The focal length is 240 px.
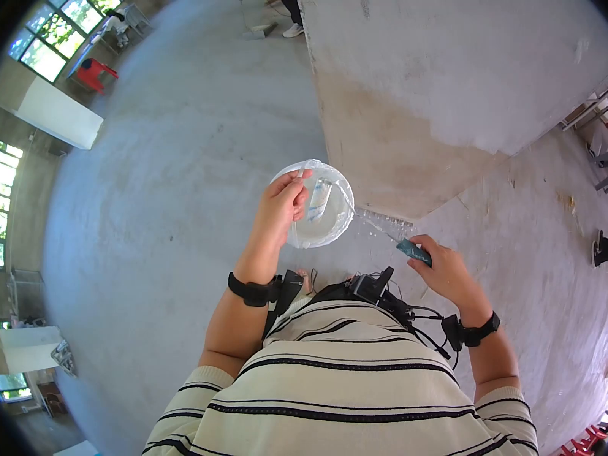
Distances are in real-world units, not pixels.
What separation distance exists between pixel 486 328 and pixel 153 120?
258.5cm

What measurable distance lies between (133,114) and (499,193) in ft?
10.989

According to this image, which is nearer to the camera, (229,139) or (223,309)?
(223,309)

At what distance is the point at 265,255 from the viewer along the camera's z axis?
1.031ft

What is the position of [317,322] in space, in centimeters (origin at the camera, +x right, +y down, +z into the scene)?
(2.0, 14.7, 34.2)

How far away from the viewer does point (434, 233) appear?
4.326 feet

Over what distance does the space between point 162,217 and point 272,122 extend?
1.137m

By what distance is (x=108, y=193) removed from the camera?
1.763 m

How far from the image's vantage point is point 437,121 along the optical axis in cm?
41.6

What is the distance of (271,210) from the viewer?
31.5 centimetres

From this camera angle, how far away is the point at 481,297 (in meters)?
0.275

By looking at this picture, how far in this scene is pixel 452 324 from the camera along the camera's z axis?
1.097 ft

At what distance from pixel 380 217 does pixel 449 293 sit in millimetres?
1100

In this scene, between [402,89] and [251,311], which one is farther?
[402,89]

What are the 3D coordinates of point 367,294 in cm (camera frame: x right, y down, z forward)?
(11.8, 12.5, 41.9)

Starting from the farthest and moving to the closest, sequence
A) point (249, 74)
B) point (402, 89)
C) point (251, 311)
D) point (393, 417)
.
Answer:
point (249, 74) > point (402, 89) > point (251, 311) > point (393, 417)

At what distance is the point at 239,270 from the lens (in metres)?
0.317

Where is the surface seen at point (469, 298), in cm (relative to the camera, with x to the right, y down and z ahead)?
(25.2, 10.8, 28.1)

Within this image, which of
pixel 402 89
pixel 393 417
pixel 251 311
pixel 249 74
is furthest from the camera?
pixel 249 74

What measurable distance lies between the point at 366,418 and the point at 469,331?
0.832ft

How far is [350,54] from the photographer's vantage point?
0.322 metres

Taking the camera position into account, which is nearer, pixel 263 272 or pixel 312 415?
pixel 312 415

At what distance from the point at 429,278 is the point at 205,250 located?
1.536 metres
